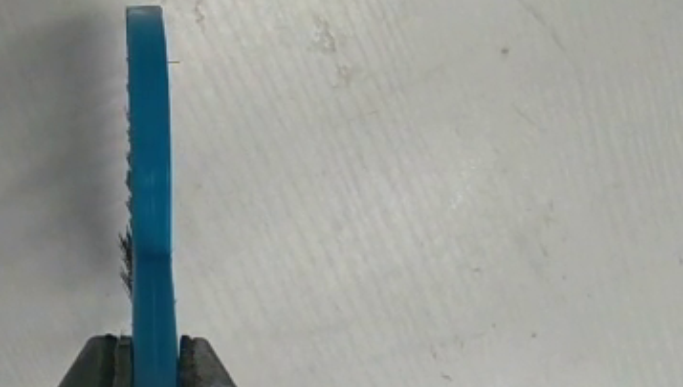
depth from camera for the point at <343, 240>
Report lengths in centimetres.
The point at <343, 240> sits about 29.2 cm away.
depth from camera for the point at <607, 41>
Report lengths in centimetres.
The point at <607, 41> sits about 30.4 cm away.
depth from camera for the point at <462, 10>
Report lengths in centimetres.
The point at <462, 10> sits about 28.6 cm away.
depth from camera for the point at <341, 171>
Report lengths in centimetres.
The point at <341, 171> sits about 28.6 cm away.
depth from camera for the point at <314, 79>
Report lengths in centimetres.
The point at <314, 79> sits about 27.7 cm away.
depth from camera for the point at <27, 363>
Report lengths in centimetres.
The point at <27, 363> sits about 26.7 cm away.
